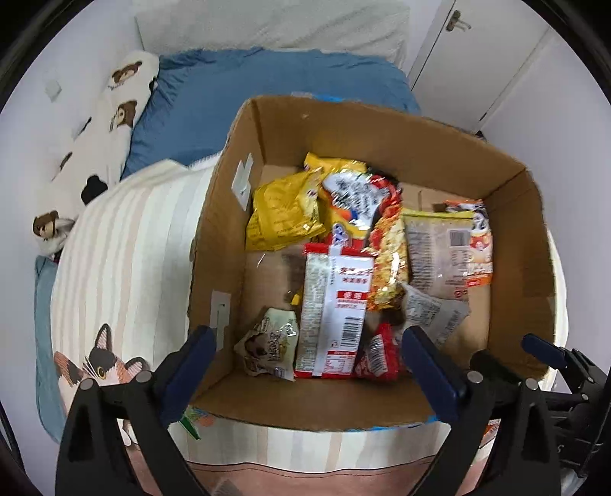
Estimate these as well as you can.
front-most of pixel (144, 352), pixel (278, 407) - pixel (278, 407)
camera range to pixel (437, 388) - 6.8 cm
measured depth of pixel (114, 281) - 19.4 cm
pixel (386, 300) depth estimate - 20.4 cm
viewer distance to pixel (482, 146) - 17.0 cm
pixel (107, 277) observed depth - 19.4 cm
